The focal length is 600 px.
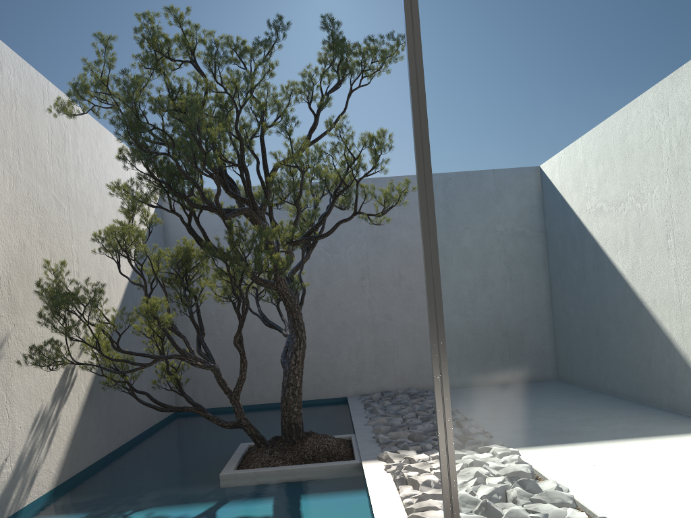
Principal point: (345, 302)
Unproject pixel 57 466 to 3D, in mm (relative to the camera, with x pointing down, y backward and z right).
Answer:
(1157, -4205, -2033)

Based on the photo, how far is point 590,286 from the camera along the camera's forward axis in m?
1.72

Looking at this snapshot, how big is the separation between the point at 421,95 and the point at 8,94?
3.39 meters

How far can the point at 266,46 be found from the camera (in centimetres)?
423

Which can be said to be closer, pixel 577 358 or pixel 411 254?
pixel 577 358

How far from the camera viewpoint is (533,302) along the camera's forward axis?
172 centimetres

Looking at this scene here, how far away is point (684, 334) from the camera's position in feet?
5.67

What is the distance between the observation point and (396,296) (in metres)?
7.59

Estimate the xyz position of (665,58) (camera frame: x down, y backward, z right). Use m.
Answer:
(-0.71, -1.75, 0.93)

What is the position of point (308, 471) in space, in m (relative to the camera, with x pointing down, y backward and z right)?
(1.20, -4.22, -0.26)

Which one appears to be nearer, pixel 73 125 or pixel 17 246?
pixel 17 246

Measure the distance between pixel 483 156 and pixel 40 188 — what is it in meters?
3.66

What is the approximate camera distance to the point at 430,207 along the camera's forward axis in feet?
5.59

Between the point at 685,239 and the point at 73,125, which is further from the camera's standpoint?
the point at 73,125

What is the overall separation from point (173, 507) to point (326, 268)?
4.35m

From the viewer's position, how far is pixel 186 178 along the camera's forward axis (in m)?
3.81

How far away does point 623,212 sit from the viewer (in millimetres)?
1732

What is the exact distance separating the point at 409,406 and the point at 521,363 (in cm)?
466

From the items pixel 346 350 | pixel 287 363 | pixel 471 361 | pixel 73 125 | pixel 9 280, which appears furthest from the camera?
pixel 346 350

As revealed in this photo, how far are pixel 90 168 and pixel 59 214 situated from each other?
861 mm

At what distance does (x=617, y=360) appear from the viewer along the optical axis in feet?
5.65

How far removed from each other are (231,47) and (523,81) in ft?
9.92

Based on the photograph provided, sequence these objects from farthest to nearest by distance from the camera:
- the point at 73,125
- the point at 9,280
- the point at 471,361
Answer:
the point at 73,125, the point at 9,280, the point at 471,361
